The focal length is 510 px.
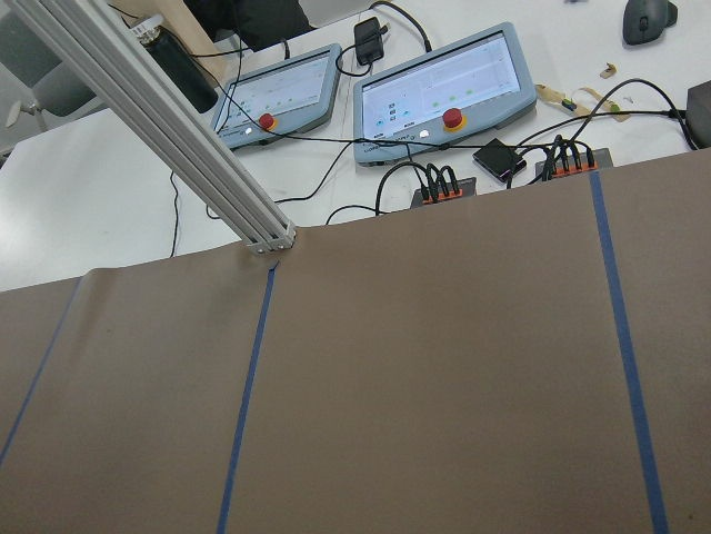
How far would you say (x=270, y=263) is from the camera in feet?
2.255

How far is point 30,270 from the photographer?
3.793 feet

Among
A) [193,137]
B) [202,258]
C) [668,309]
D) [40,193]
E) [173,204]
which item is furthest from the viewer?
[40,193]

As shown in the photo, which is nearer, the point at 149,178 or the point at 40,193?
the point at 149,178

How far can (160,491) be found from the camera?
0.571m

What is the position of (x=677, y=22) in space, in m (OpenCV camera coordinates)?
(0.473, -0.358, 0.753)

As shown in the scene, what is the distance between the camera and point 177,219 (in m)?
1.022

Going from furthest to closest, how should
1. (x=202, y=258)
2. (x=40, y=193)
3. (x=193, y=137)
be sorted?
1. (x=40, y=193)
2. (x=202, y=258)
3. (x=193, y=137)

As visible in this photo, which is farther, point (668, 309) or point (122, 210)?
point (122, 210)

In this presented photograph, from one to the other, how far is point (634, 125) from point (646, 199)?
229mm

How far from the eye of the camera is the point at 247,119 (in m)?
1.053

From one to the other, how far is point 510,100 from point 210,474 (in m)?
0.643

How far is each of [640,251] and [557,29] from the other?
52.6 cm

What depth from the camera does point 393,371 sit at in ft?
1.742

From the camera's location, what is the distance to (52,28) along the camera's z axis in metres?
0.437

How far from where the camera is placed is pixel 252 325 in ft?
2.113

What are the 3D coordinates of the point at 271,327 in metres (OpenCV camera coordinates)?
(-0.104, 0.076, 0.630)

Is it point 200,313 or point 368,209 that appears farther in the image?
point 368,209

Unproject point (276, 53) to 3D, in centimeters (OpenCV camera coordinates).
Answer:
(-18.8, -49.1, 119.5)

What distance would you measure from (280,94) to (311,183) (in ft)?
0.866

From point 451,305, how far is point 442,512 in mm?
200

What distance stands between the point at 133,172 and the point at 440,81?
2.450 ft

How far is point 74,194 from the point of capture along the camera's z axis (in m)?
1.262
